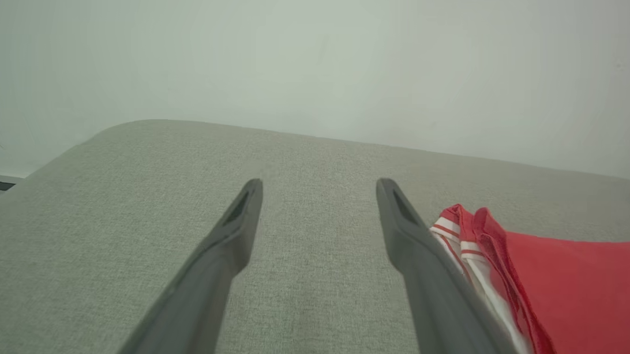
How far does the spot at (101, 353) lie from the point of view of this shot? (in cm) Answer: ~17.1 centimeters.
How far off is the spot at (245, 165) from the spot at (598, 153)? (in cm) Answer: ~85.7 centimeters.
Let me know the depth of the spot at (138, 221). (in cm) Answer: ~26.2 centimeters.
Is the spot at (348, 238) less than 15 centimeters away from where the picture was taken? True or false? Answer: False.
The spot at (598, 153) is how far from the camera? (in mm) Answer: ~673 millimeters.
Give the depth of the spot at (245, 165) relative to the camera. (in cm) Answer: ~36.2 centimeters.
